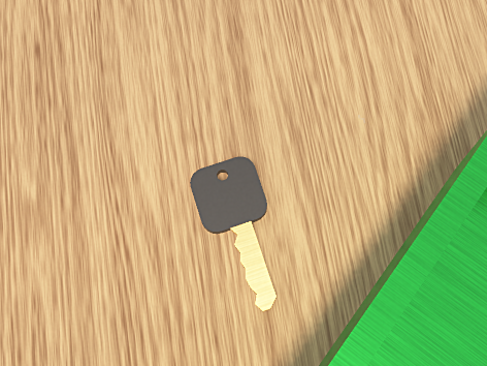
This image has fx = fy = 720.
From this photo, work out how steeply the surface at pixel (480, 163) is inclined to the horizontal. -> 0°.
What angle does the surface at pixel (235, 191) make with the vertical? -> 90°.
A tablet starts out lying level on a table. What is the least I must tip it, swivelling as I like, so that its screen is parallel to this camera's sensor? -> 16°.
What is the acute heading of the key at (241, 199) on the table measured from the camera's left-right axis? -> 72°.
